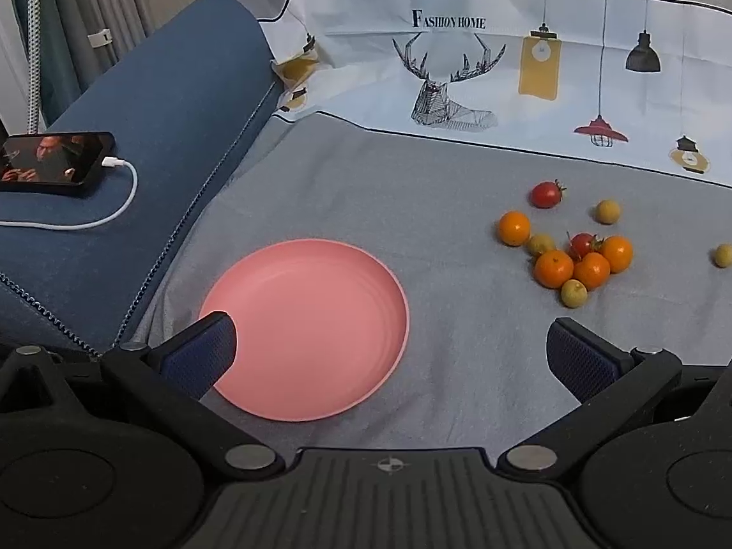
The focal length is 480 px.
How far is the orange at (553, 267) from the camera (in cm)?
48.0
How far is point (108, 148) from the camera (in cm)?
39.7
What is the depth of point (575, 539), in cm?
4.1
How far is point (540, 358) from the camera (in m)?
0.406
